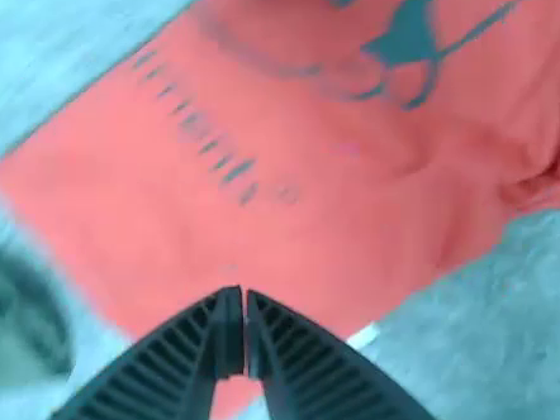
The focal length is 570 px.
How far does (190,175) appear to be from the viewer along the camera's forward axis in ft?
0.79

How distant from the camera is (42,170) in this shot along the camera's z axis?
0.806 ft

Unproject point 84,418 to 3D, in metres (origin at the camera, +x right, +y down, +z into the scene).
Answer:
(-0.030, 0.032, 0.089)

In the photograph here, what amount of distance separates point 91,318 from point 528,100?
204 mm

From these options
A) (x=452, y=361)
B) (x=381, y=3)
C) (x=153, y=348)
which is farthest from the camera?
(x=452, y=361)

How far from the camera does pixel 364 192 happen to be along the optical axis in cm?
23.4

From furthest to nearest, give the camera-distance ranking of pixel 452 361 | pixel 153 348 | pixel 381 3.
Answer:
pixel 452 361, pixel 381 3, pixel 153 348

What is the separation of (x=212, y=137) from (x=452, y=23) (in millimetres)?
104

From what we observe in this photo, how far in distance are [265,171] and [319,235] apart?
0.116 feet

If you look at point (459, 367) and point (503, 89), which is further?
point (459, 367)

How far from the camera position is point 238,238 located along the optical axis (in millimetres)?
243

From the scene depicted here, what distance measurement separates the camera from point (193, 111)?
0.772ft

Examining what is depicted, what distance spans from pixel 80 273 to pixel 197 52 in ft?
0.36

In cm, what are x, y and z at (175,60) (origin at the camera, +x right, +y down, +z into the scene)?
(-4.3, -6.1, 23.2)

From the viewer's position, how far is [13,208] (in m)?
0.25

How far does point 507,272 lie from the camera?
23.5cm

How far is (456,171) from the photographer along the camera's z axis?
9.02 inches

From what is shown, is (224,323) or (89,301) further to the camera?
(89,301)

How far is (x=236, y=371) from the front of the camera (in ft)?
0.40

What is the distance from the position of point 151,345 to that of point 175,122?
5.68 inches

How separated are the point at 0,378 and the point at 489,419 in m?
0.21

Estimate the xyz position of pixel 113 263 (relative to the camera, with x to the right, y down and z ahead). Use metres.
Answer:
(-0.073, 0.024, 0.250)

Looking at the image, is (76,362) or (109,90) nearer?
(109,90)
